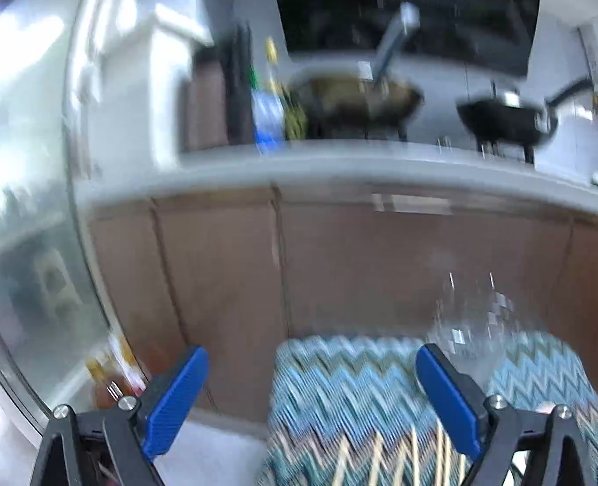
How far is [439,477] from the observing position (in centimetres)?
19.3

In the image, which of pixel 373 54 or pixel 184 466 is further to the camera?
pixel 373 54

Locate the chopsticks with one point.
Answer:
(372,478)

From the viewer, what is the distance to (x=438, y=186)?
356mm

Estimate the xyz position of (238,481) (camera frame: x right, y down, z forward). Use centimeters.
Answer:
(-19.2, 68.6, 54.0)

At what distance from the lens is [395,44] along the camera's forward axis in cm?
31.6

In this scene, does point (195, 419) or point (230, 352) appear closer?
point (230, 352)

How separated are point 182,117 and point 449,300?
62.5 centimetres

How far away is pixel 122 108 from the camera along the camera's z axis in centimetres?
42.2

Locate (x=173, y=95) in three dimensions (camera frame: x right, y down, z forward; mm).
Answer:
(-260, -310, 453)

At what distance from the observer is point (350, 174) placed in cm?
37.8

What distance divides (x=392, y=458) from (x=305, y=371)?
7.95 inches

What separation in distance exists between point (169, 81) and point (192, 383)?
567 mm

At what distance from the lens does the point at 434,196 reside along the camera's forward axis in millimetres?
363

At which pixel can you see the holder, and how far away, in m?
(470, 338), 0.292 m

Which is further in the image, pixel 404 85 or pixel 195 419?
pixel 195 419

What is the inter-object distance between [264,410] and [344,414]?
1.330ft

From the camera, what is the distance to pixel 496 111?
0.459m

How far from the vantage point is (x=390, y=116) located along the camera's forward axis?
54.7 centimetres
